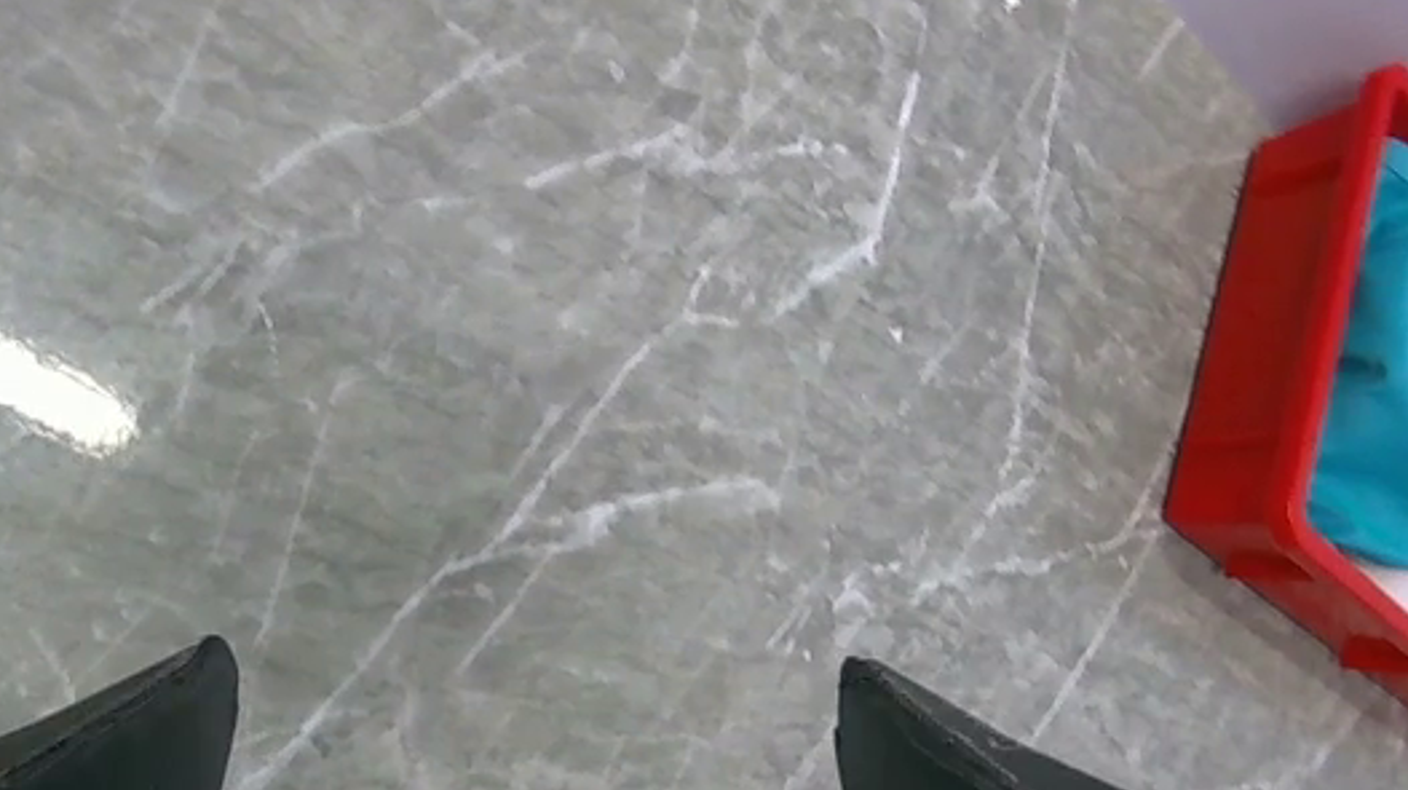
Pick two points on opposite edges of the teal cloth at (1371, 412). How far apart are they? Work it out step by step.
Physical span: about 18.9 cm
Endpoints: (1371, 212), (1371, 561)
Apparent span = 561 - 212 = 349 px
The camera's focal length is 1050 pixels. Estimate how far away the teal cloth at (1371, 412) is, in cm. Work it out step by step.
Distance from the camera = focal length * physical span / apparent span = 1050 * 18.9 / 349 = 56.9 cm
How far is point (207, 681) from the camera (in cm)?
14.0
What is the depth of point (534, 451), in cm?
39.8
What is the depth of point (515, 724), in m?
0.39
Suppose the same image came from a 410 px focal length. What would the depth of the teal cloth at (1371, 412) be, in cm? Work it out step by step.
Distance from the camera = focal length * physical span / apparent span = 410 * 18.9 / 349 = 22.2 cm
